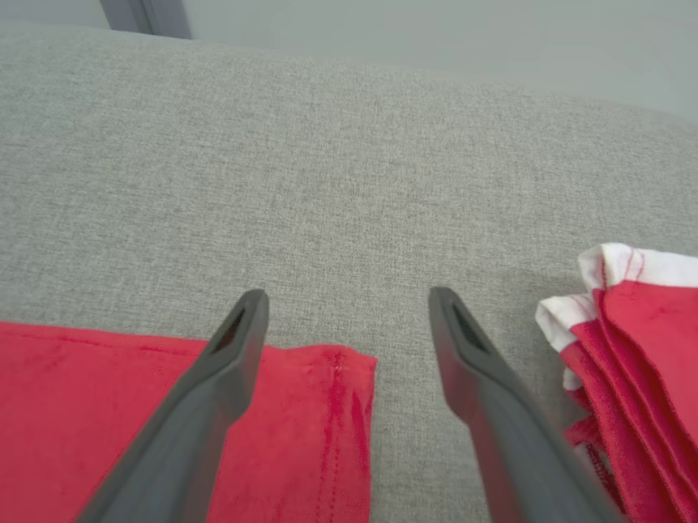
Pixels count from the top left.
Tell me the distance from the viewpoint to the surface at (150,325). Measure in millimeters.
153 mm.
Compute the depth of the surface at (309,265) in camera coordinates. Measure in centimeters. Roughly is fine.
18 cm.
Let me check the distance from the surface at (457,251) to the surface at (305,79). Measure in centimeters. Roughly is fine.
14 cm.
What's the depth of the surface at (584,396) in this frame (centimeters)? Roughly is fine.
15 cm.
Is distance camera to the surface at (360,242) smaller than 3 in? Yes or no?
No.
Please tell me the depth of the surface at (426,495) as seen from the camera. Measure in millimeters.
144 mm.
